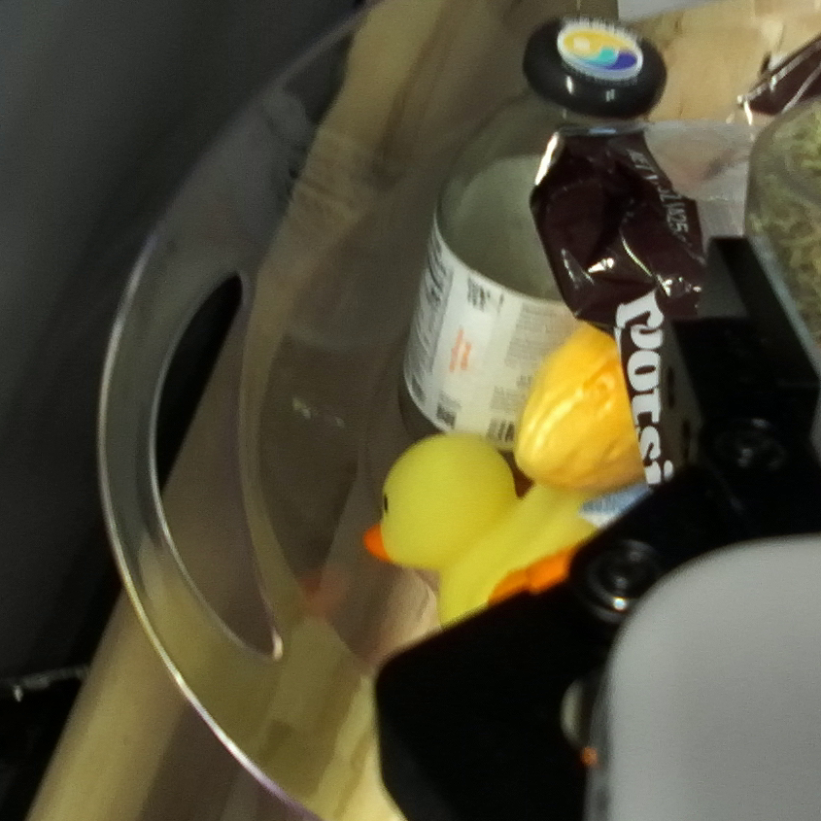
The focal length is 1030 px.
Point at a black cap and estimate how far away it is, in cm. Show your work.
Position in the image: (589, 60)
Edge pixels: (524, 55), (665, 80)
Apparent size = sqrt((665 - 524)^2 + (80 - 55)^2) = 143 px
Real size: about 4.1 cm
Distance from the camera = focal length * real size / apparent size = 1030 * 4.1 / 143 = 29.5 cm
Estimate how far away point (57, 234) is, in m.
0.39
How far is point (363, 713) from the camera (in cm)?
45.6
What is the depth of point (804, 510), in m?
0.10
